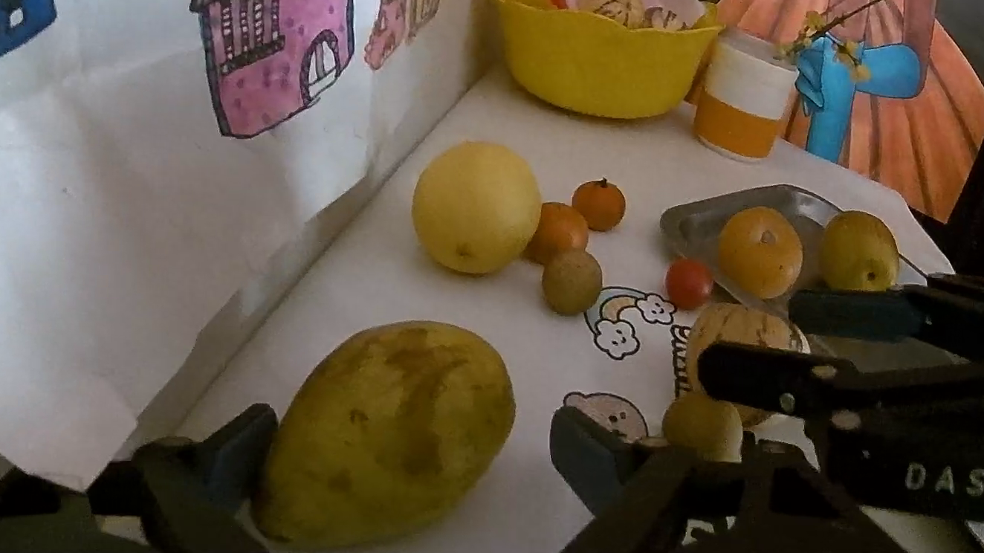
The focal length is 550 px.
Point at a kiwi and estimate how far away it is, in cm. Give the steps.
Pixel: (573, 279)
Edge pixels: (572, 250), (572, 315)
Size in pixels = 315 - 250 = 65 px
Physical size ~ 2.7 cm
Distance from the camera = focal length * physical size / size in pixels = 550 * 2.7 / 65 = 22.8 cm
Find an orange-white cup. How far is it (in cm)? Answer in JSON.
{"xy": [751, 82], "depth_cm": 36.7}
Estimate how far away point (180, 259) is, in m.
0.13
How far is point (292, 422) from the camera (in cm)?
12.6
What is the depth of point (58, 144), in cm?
9.3
